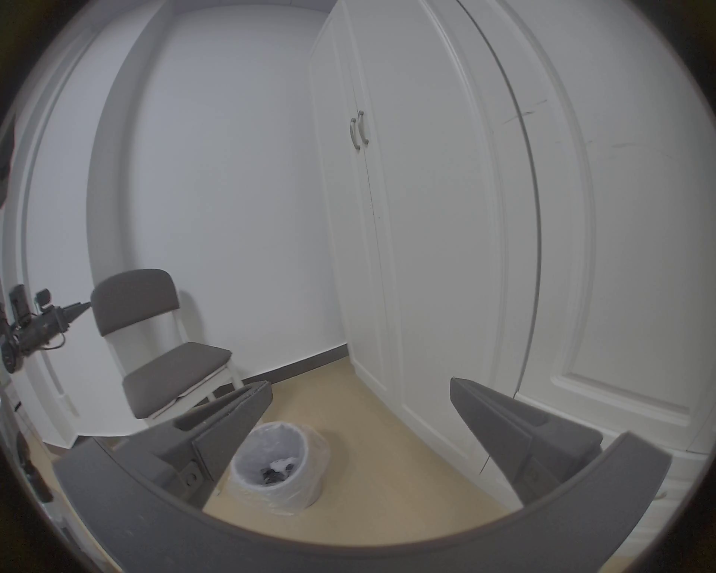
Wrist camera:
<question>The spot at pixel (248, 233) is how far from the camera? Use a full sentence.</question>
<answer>The spot at pixel (248, 233) lies at roughly 88.9 centimetres from the camera.</answer>
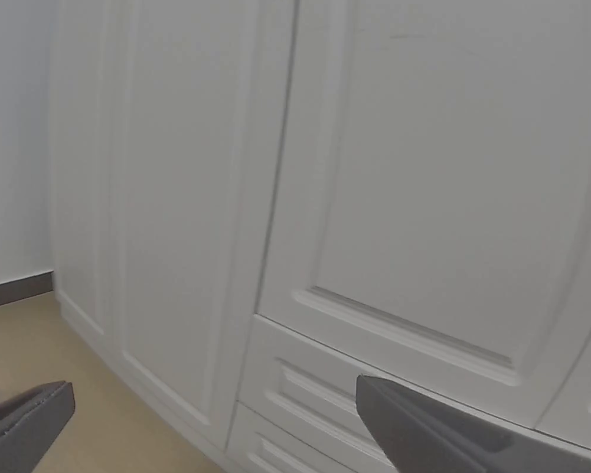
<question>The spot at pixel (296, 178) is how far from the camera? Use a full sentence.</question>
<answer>The spot at pixel (296, 178) lies at roughly 38.0 centimetres from the camera.</answer>
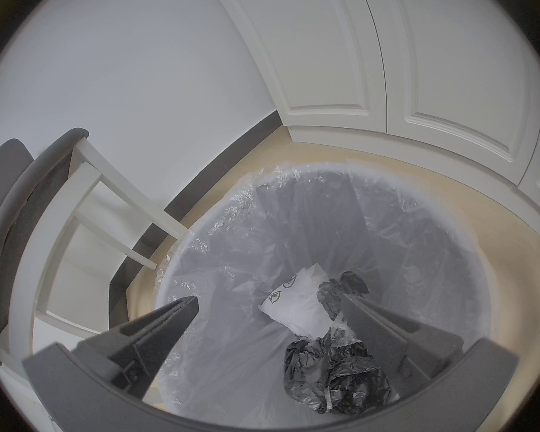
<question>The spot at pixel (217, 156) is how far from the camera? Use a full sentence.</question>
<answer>The spot at pixel (217, 156) lies at roughly 68.2 centimetres from the camera.</answer>
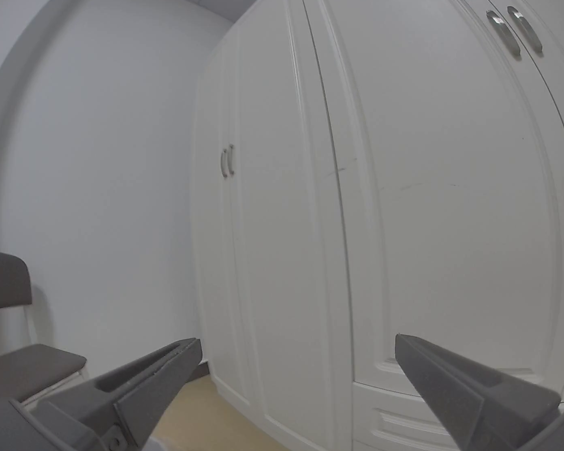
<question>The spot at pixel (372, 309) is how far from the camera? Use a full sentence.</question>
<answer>The spot at pixel (372, 309) lies at roughly 34.3 centimetres from the camera.</answer>
